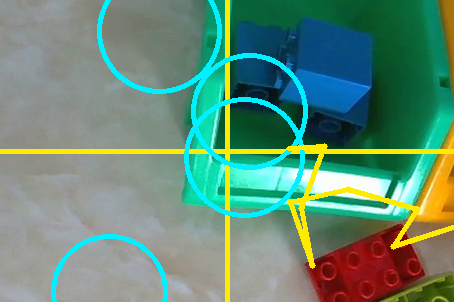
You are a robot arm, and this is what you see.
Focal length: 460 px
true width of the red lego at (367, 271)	3.2 cm
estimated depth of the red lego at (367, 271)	24.3 cm
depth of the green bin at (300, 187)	22.6 cm
